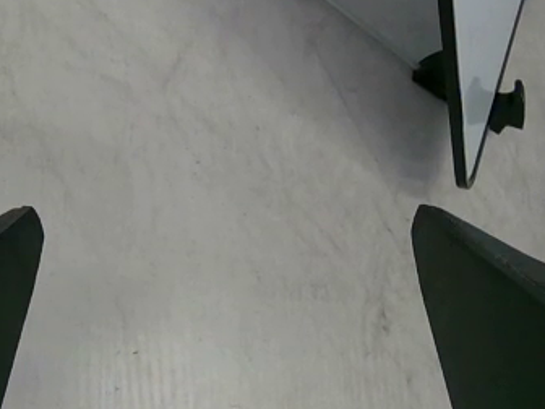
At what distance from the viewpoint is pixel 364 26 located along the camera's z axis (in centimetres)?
37.5

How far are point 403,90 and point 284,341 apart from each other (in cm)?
17.3

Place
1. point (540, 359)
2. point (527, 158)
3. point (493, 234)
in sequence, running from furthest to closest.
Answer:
point (527, 158)
point (493, 234)
point (540, 359)

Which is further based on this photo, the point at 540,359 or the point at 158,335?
the point at 158,335

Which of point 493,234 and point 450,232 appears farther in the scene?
point 493,234

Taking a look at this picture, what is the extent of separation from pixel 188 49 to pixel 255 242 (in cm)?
9.8

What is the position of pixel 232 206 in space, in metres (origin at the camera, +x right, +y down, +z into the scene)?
(-0.018, 0.001, 0.293)

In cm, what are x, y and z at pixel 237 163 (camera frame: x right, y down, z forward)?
(-1.7, -2.0, 30.1)

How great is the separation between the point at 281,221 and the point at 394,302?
0.075m

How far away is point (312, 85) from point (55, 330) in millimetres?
183

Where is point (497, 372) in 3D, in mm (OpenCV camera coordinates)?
(37, 27, 109)

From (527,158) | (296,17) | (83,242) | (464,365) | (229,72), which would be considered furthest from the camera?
(527,158)

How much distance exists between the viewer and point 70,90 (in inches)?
10.39

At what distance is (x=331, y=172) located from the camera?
331 millimetres

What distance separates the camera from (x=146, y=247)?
265 mm

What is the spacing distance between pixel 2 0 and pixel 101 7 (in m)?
0.044

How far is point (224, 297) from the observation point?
27.8 centimetres

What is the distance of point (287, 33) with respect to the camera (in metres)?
0.341

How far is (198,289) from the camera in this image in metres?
0.273

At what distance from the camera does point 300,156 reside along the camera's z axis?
32.3cm

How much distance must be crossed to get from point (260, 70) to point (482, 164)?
161mm

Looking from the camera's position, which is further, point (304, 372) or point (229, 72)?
point (229, 72)

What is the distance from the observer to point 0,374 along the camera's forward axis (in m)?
0.125
